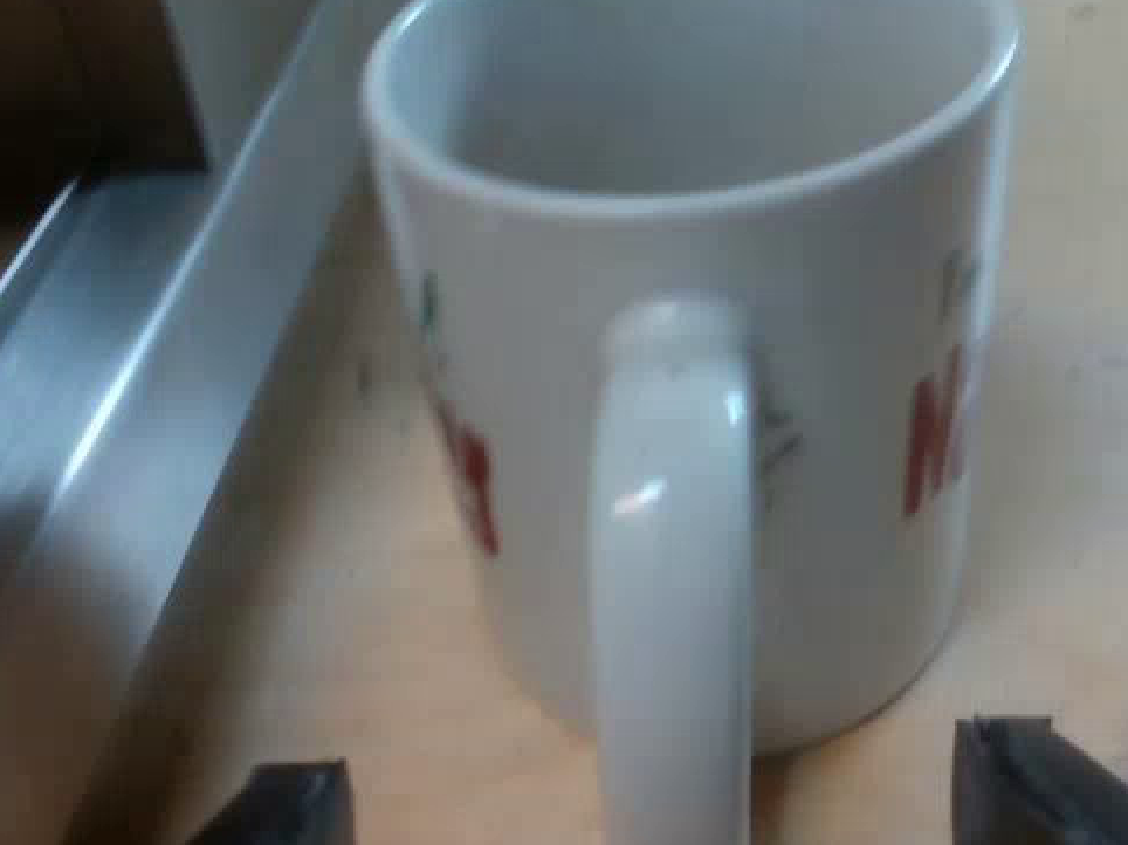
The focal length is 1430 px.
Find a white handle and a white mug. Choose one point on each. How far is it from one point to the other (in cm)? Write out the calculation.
White handle: pixel (670, 492), depth ≈ 14.2 cm
White mug: pixel (691, 172), depth ≈ 22.3 cm
Offset in the image plane ≈ 5.2 cm
Depth offset = 22.3 − 14.2 = 8.1 cm
Distance = √(offset in the image plane² + depth offset²) = √(5.2² + 8.1²) = 9.6 cm
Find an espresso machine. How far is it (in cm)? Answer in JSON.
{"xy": [113, 141], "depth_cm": 25.1}
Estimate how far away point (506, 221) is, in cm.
15.7
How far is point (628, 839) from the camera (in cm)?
15.9
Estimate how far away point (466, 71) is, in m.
0.20
